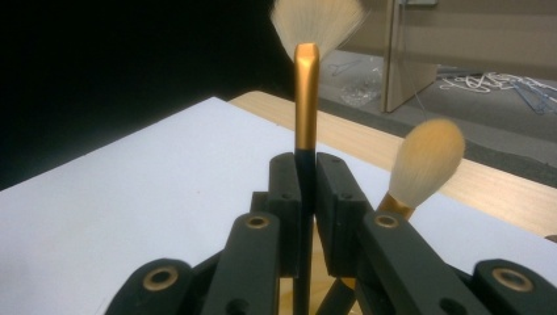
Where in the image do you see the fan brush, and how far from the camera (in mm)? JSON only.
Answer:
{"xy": [306, 99], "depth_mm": 91}

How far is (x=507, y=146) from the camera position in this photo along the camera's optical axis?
1.461 metres

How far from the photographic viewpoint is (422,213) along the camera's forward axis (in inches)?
10.69

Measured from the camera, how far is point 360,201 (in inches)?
2.95

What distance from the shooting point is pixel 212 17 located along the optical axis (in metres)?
0.831

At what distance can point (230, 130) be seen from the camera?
18.05 inches

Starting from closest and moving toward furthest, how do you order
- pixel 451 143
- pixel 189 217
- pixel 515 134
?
pixel 451 143 < pixel 189 217 < pixel 515 134

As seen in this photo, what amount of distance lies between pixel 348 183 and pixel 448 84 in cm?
242.6

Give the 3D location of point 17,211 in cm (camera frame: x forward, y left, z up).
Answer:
(36.2, 33.2, -7.0)

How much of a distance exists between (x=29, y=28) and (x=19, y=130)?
0.191 metres

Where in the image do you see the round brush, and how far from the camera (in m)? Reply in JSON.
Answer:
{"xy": [423, 163], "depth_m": 0.112}

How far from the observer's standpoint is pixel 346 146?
1.363ft

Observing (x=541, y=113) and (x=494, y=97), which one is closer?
(x=541, y=113)

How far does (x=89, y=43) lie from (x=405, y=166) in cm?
69.7

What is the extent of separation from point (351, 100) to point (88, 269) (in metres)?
2.048

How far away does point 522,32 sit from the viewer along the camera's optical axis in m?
1.193

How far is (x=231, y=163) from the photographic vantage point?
384 mm

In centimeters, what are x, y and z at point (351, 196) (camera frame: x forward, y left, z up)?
(7.7, -2.0, -1.0)

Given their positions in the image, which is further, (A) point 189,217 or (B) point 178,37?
(B) point 178,37
